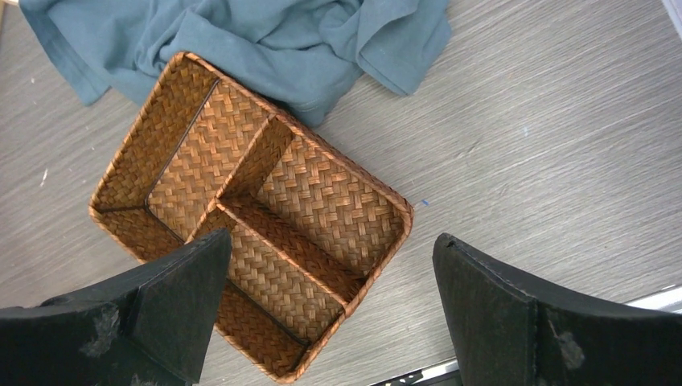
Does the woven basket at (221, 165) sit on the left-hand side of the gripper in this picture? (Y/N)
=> Y.
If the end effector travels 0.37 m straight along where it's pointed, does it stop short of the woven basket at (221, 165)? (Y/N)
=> N.
